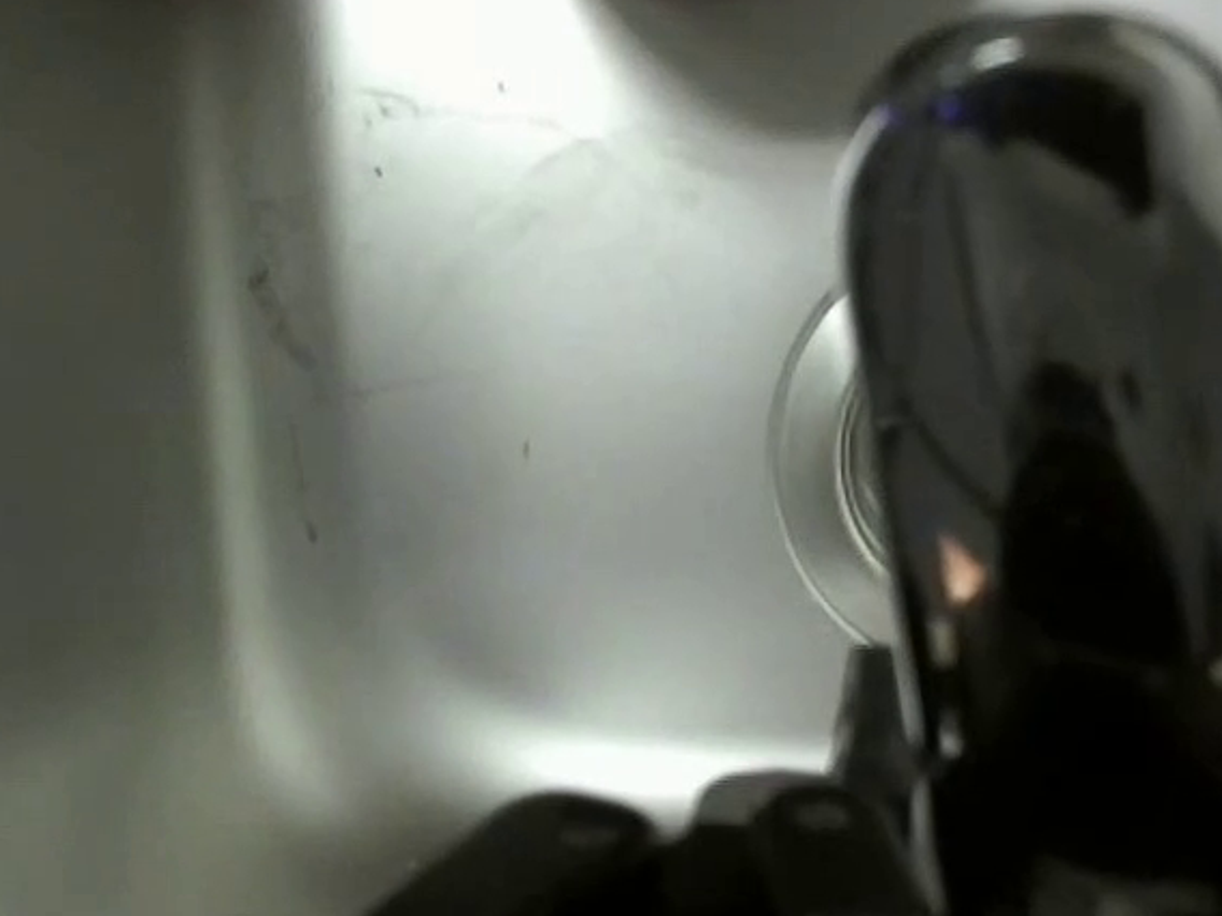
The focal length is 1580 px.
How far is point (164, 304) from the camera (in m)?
0.36
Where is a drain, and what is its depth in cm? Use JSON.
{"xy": [818, 433], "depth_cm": 40.0}
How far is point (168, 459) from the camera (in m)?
0.36
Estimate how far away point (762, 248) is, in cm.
38.9
